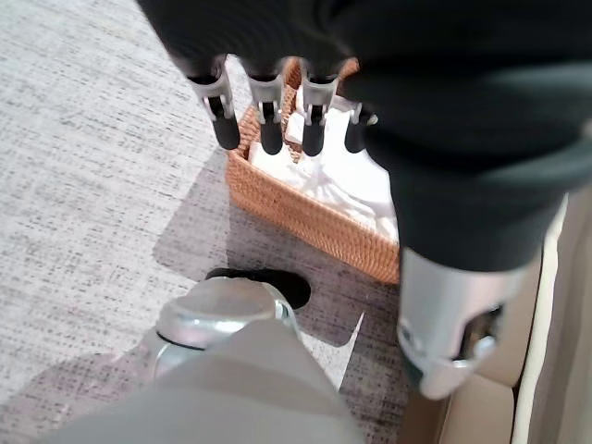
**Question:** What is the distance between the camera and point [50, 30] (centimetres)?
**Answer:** About 57.7 cm.

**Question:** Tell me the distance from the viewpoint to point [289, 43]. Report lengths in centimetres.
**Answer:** About 7.1 cm.

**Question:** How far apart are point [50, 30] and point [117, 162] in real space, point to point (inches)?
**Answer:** About 12.7 in.

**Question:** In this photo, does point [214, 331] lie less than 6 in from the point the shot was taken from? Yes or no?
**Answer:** No.

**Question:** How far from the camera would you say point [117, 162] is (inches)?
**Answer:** About 21.9 in.

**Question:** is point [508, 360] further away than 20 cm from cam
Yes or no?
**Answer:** Yes.

